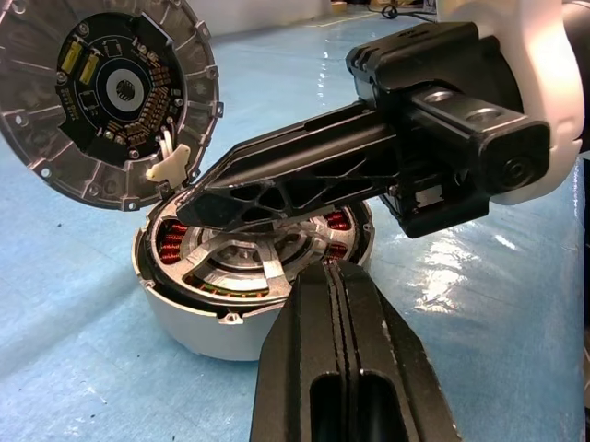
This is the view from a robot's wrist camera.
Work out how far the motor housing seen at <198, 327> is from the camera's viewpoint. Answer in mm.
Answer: That's 117 mm.
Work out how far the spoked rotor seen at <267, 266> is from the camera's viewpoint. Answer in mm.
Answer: That's 125 mm.
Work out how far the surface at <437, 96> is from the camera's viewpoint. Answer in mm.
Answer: That's 90 mm.
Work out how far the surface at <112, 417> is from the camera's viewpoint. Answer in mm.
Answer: That's 117 mm.
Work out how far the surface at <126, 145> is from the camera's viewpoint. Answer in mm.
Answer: That's 129 mm.
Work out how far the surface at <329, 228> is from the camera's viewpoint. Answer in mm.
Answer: That's 142 mm.
